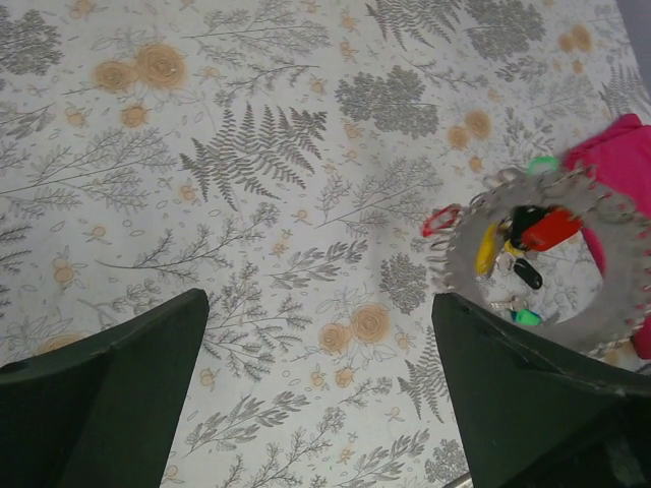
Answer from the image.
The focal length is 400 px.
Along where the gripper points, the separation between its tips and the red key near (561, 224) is 0.110 m.
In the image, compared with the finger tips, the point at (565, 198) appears higher.
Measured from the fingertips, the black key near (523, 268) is 0.405 m away.
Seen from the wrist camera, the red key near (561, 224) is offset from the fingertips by 0.170 m right.
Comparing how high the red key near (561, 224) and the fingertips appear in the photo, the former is higher.
